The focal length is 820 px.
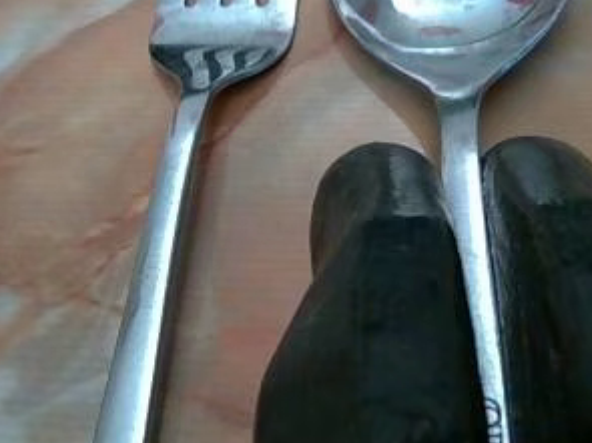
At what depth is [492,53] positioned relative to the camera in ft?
0.414

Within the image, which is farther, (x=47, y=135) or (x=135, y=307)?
(x=47, y=135)

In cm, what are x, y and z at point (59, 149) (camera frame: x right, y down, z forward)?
(-3.7, -1.1, 12.5)

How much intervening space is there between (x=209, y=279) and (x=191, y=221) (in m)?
0.010

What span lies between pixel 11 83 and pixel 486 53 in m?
0.078

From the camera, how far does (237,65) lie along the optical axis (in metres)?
0.127

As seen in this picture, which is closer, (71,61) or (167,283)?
(167,283)

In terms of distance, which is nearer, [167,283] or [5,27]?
[167,283]

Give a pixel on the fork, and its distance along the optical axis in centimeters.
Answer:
(183, 169), 11.6 centimeters

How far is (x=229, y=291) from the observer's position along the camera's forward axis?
0.108m

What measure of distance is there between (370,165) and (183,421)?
0.129 ft

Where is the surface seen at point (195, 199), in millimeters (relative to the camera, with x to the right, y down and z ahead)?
(-15, -3, 116)

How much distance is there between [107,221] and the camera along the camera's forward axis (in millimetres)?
117

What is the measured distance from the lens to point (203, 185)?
0.386 ft

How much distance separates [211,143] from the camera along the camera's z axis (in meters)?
0.122

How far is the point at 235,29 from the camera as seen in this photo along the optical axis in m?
0.131

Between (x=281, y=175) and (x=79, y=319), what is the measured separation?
1.34 inches

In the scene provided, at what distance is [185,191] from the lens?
0.115 metres
